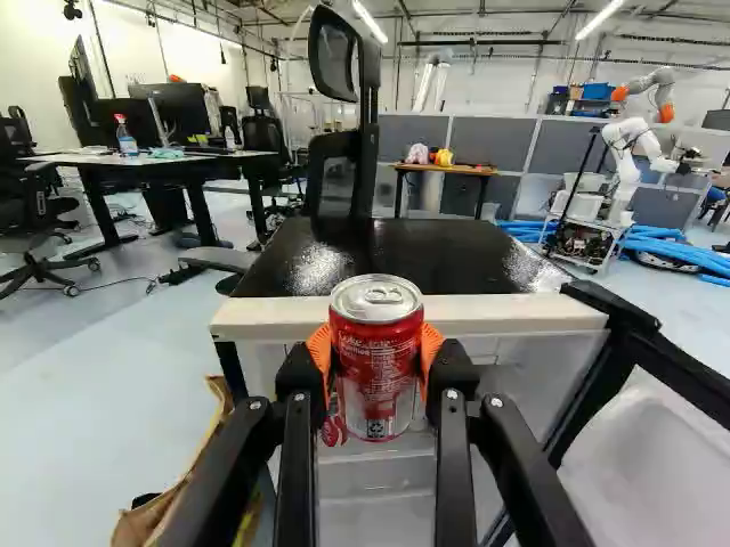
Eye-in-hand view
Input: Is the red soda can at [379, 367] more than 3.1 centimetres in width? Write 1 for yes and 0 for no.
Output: 1
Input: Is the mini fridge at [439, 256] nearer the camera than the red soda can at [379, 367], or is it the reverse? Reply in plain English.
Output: In this photo, of the mini fridge at [439, 256] and the red soda can at [379, 367], the one closer to the camera is the red soda can.
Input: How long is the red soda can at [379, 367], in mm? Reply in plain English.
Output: At full length, the red soda can at [379, 367] measures close to 111 millimetres.
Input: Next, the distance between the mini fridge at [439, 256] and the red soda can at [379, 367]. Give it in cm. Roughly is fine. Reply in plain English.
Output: Between the mini fridge at [439, 256] and the red soda can at [379, 367], the distance is 32 centimetres.
